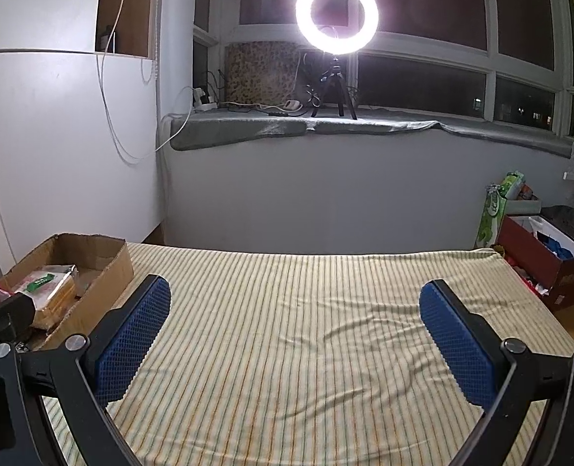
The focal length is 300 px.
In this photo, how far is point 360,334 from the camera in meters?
0.35

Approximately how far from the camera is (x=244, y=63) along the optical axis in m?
1.34

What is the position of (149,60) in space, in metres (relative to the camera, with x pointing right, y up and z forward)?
(-0.408, 0.490, 0.709)

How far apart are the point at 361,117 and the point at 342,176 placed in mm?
231

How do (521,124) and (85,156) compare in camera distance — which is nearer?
(85,156)

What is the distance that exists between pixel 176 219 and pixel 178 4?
0.76 m

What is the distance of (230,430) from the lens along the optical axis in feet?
0.76

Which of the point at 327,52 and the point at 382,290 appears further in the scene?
the point at 327,52

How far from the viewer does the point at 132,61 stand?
0.62 meters

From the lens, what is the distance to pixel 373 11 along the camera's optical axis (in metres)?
0.71

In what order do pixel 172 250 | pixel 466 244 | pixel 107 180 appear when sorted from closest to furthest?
pixel 172 250 < pixel 107 180 < pixel 466 244

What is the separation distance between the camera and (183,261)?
1.599 feet

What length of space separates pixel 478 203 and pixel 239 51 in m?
1.31

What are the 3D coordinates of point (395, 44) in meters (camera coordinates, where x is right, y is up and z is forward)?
(0.582, 0.987, 1.302)

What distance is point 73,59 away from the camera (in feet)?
1.33

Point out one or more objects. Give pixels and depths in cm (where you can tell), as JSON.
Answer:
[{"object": "brown cardboard box", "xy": [96, 249], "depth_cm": 42.6}, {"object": "striped yellow bedspread", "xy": [301, 324], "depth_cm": 36.9}, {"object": "bright ring light", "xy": [336, 14]}, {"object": "large pale packet", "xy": [47, 283], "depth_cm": 30.1}, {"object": "red box", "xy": [546, 249], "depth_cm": 58.7}]

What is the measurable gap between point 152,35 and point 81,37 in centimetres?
35.1

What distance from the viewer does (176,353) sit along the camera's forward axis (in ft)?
1.02
